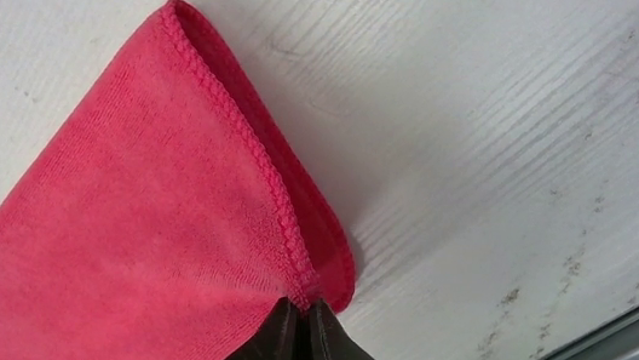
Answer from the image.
Q: Tell me if the pink towel near column 154, row 233 is further right than the fingers. Answer yes or no.
A: no
Q: What forward distance along the gripper's pointing direction separates the fingertips from the pink towel near column 154, row 233 (cm)? A rough figure will do.
A: 6 centimeters
